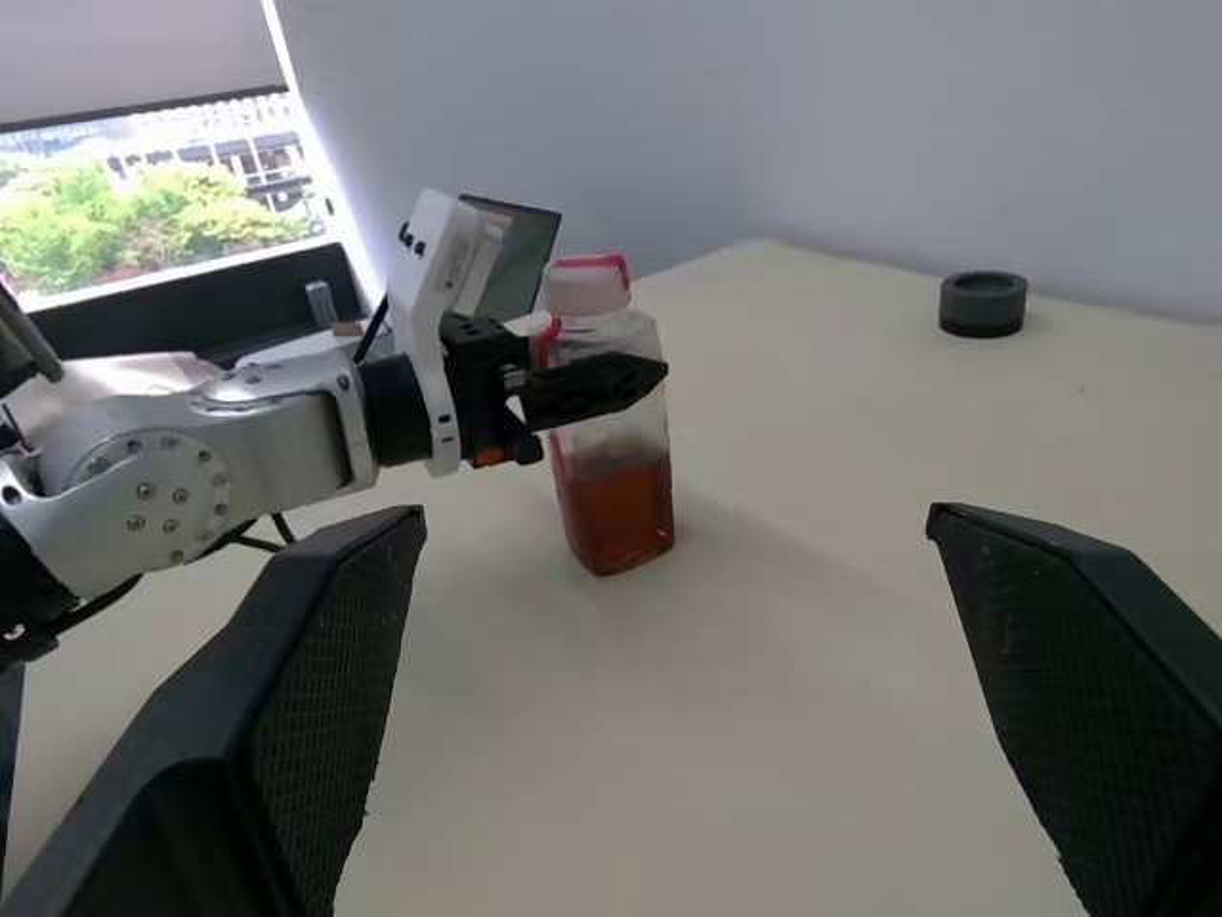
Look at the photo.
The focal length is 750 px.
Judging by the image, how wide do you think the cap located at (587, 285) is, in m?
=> 0.039m.
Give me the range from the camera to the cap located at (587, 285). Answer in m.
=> 0.341m.
